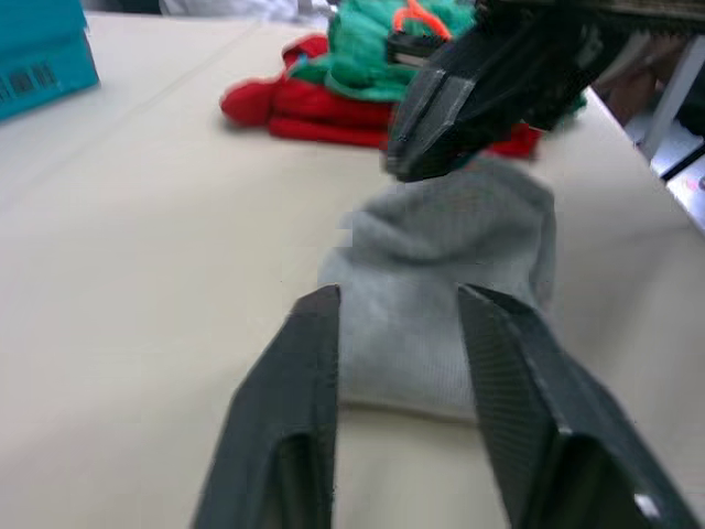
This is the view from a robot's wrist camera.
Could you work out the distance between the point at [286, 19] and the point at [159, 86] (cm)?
44.8 cm.
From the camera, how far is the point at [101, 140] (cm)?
33.2 cm.
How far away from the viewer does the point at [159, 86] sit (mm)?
428 mm.
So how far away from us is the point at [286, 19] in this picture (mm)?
780 mm.
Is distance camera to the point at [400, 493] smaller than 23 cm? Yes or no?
Yes.
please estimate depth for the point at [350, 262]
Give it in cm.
17.1 cm.
